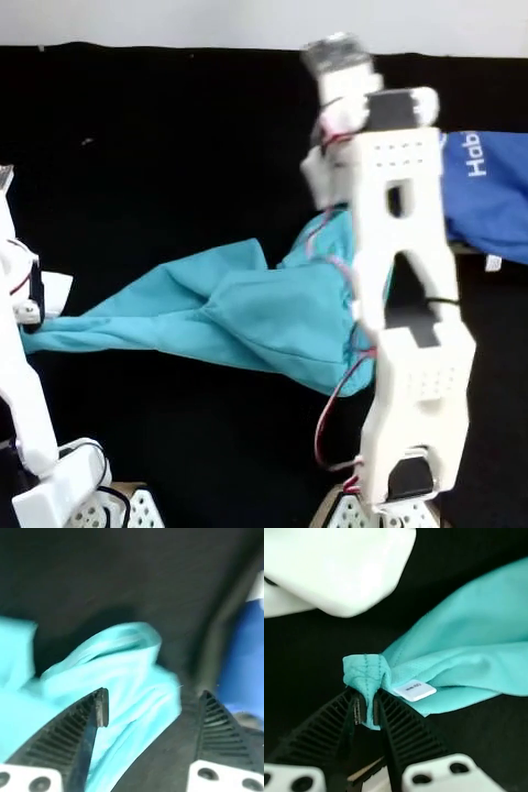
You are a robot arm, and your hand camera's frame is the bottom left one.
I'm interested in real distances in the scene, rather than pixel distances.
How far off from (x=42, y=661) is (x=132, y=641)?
8.9 centimetres

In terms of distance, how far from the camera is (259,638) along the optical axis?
0.194 m

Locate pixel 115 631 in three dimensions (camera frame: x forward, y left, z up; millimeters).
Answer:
(214, 14, 24)

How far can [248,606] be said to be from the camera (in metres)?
0.208

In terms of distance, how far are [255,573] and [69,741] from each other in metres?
0.197

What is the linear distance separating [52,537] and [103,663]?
0.115m

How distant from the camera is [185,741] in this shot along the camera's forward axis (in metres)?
0.257

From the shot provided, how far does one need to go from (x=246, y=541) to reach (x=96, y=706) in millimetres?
190

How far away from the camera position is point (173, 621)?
0.750 ft

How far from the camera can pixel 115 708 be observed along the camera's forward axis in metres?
0.225

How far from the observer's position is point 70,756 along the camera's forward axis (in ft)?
0.289

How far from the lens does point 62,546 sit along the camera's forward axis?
209 mm

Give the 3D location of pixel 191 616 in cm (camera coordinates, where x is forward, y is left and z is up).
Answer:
(22.8, -5.3, 3.9)

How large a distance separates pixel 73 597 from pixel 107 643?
5.2 centimetres

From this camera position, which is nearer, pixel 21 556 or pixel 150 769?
pixel 21 556

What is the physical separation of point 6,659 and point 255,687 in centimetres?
20.7

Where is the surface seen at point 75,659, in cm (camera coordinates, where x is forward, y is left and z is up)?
(21.3, 4.9, 0.1)

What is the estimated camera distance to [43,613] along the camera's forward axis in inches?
8.73

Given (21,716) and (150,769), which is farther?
(150,769)

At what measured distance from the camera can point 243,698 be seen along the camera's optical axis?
7.76 inches
